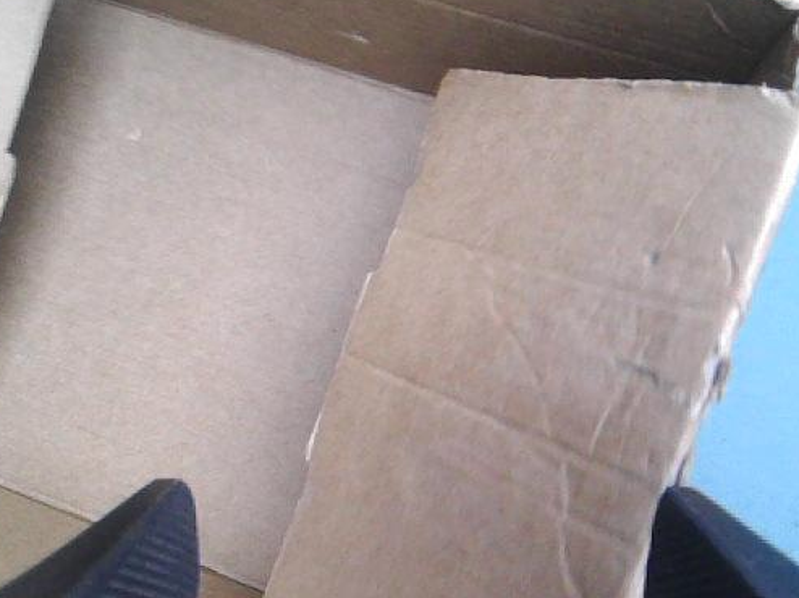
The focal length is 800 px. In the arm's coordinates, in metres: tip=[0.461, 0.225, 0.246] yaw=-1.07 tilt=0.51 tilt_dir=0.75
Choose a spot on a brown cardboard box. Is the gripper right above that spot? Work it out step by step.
Brown cardboard box: at (212, 181)
Spot straight below the gripper: (448, 512)
Offset right in the picture ≈ -0.095 m
Offset up in the picture ≈ 0.104 m
Picture right, in the arm's axes = (cos(yaw), sin(yaw)) = (cos(-1.07), sin(-1.07)) = (0.480, -0.877)
Picture up, in the arm's axes = (-sin(yaw), cos(yaw)) = (0.877, 0.480)
Move = offset right × picture right + offset up × picture up = -0.095 × (0.480, -0.877) + 0.104 × (0.877, 0.480) = (0.046, 0.133) m
Target = tip + move = (0.461, 0.225) + (0.046, 0.133) = (0.507, 0.358) m
Distance to move = √(0.046² + 0.133²) = 0.141 m
Lined up (within 0.02 m)? 0.141 ≥ 0.02, so no
